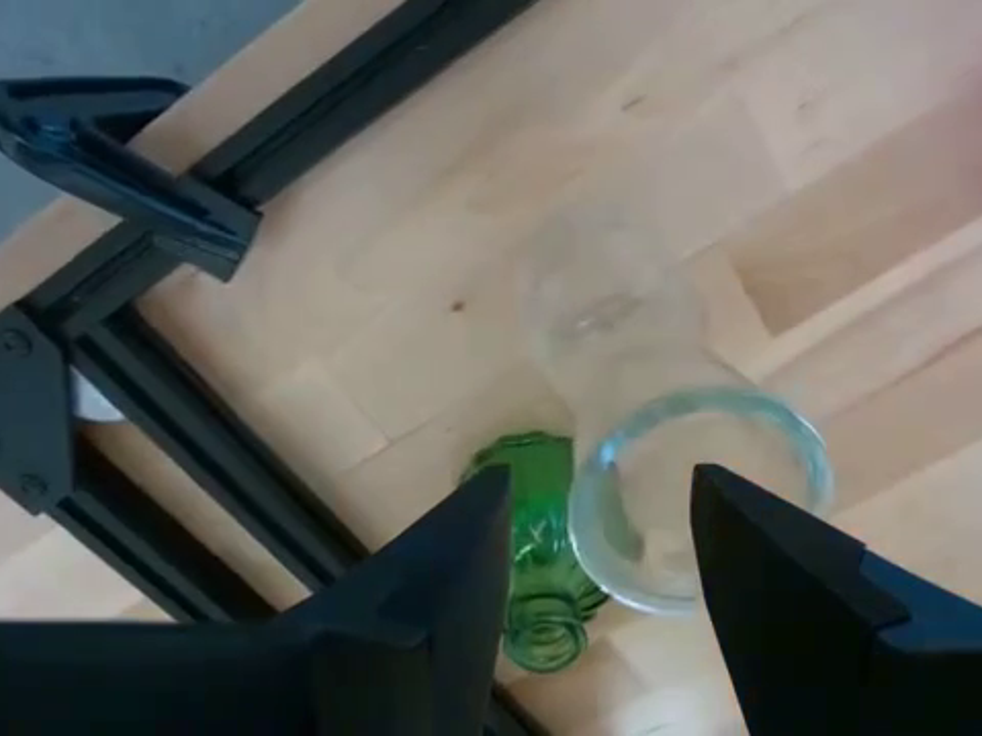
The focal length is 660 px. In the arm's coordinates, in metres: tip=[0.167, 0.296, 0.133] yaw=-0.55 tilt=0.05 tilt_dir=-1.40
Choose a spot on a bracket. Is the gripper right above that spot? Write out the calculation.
Bracket: at (101, 154)
Where the gripper would land: (555, 282)
Offset right in the picture ≈ -0.130 m
Offset up in the picture ≈ 0.048 m
Picture right, in the arm's axes = (cos(yaw), sin(yaw)) = (cos(-0.55), sin(-0.55)) = (0.853, -0.523)
Picture up, in the arm's axes = (-sin(yaw), cos(yaw)) = (0.523, 0.853)
Move = offset right × picture right + offset up × picture up = -0.130 × (0.853, -0.523) + 0.048 × (0.523, 0.853) = (-0.086, 0.109) m
Goal = tip + move = (0.167, 0.296) + (-0.086, 0.109) = (0.081, 0.405) m
Distance to move = √((-0.086)² + 0.109²) = 0.139 m
Lined up (within 0.02 m)? 0.139 ≥ 0.02, so no
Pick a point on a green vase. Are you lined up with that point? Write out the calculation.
Green vase: at (543, 583)
Where the gripper would land: (555, 282)
Offset right in the picture ≈ -0.006 m
Offset up in the picture ≈ -0.089 m
Picture right, in the arm's axes = (cos(yaw), sin(yaw)) = (cos(-0.55), sin(-0.55)) = (0.853, -0.523)
Picture up, in the arm's axes = (-sin(yaw), cos(yaw)) = (0.523, 0.853)
Move = offset right × picture right + offset up × picture up = -0.006 × (0.853, -0.523) + (-0.089) × (0.523, 0.853) = (-0.052, -0.073) m
Goal = tip + move = (0.167, 0.296) + (-0.052, -0.073) = (0.115, 0.223) m
Distance to move = √((-0.052)² + (-0.073)²) = 0.090 m
Lined up (within 0.02 m)? 0.090 ≥ 0.02, so no
